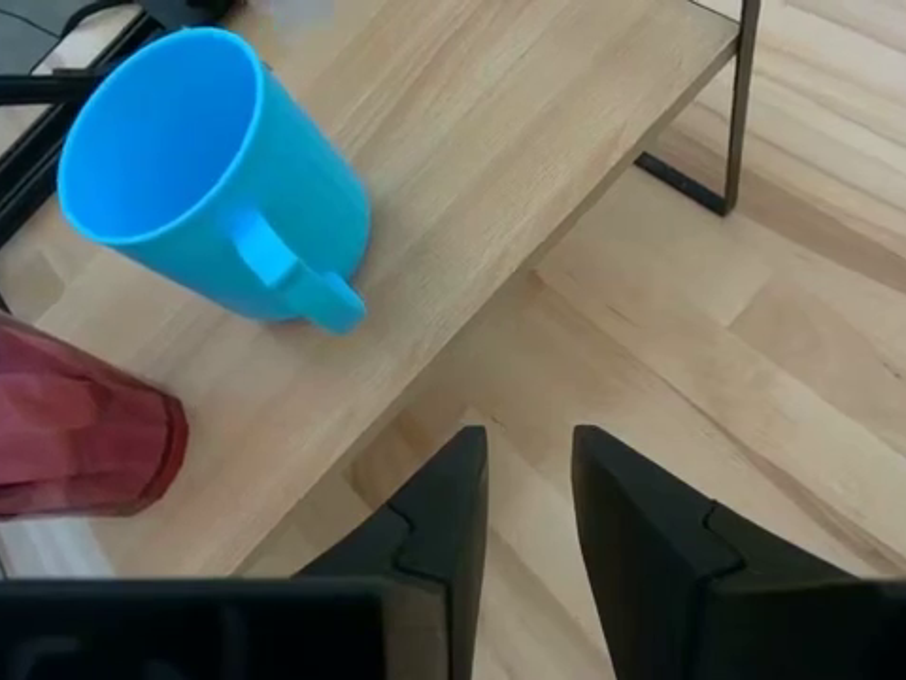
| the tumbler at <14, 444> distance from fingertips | 198 mm. |
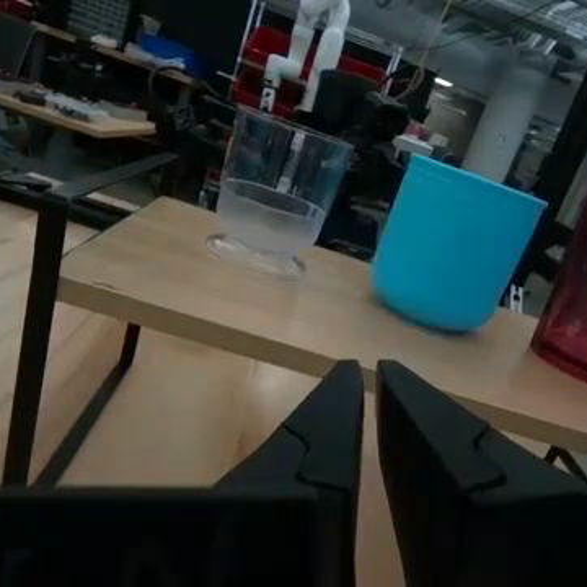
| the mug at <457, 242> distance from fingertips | 217 mm. |
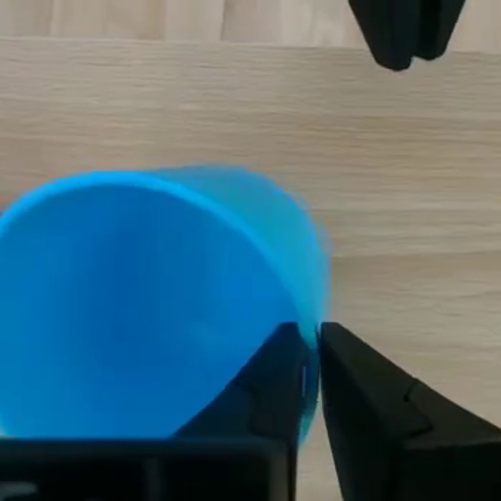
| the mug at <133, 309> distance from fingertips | 58 mm. |
